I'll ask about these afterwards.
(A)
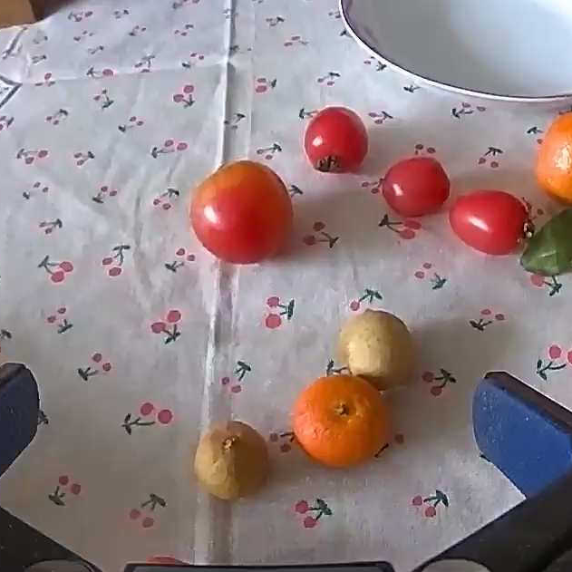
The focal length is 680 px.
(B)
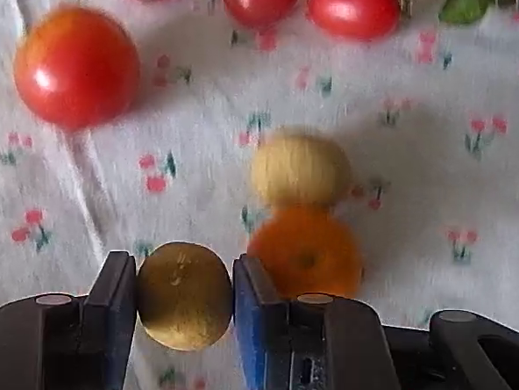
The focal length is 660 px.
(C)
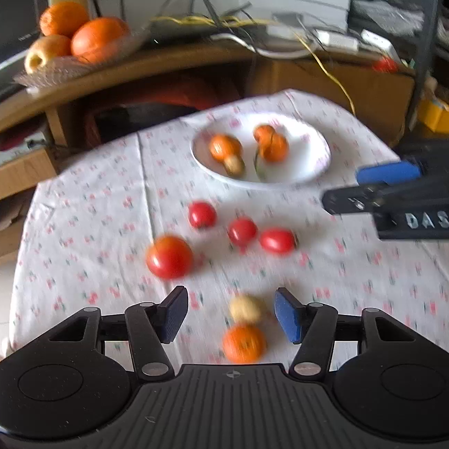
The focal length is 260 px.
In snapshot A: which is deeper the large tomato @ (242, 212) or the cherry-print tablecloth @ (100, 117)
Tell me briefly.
The cherry-print tablecloth is further.

